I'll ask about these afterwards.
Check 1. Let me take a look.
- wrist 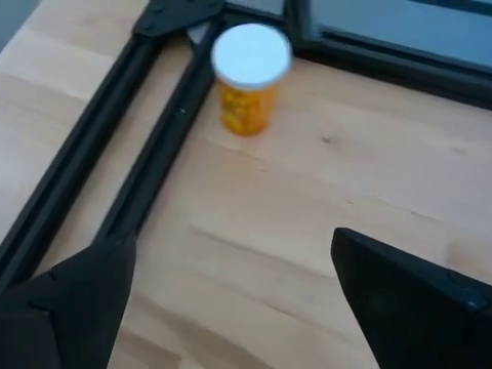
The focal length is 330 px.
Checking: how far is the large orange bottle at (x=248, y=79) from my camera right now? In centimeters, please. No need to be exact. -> ~19cm
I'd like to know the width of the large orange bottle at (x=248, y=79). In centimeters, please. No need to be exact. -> ~4cm
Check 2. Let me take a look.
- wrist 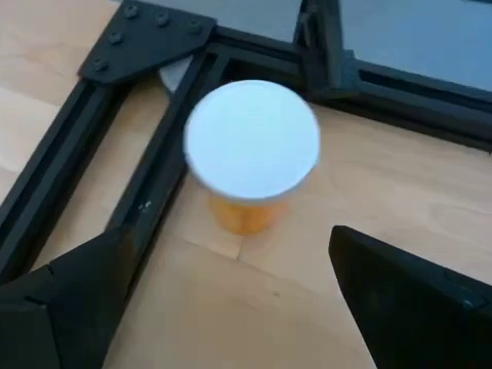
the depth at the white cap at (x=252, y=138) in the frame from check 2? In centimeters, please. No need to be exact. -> ~11cm
